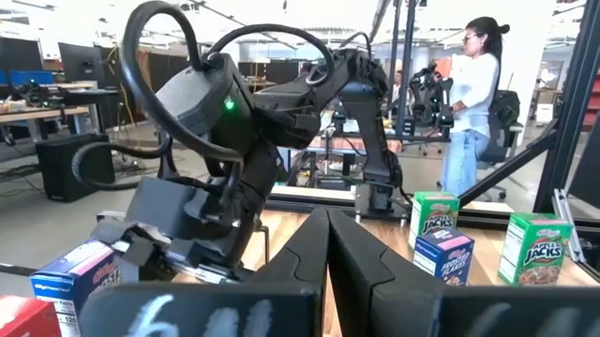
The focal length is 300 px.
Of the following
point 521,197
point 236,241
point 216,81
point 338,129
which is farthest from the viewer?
point 521,197

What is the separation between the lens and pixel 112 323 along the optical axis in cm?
3.6

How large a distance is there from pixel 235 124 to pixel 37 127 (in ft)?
14.102

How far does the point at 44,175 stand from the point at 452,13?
16.447 ft

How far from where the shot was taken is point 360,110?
0.554m

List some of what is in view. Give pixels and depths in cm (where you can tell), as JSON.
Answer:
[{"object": "small green light", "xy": [228, 106], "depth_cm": 22.5}, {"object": "black cable", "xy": [130, 60]}]

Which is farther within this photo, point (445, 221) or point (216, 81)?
point (445, 221)

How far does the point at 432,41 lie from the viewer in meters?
3.974

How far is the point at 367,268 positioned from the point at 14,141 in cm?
448.2

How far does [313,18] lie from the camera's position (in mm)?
4145

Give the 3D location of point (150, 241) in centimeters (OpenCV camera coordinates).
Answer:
(-12.1, 5.6, 24.0)

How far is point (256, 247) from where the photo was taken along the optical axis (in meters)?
0.622

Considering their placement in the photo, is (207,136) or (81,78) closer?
(207,136)

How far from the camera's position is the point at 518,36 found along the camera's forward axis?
13.146 feet

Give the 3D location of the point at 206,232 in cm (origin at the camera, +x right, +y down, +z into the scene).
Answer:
(-6.8, 4.4, 21.7)

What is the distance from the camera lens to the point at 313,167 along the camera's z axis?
283.6 centimetres

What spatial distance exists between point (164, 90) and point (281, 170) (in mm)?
127

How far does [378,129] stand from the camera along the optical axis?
23.31 inches
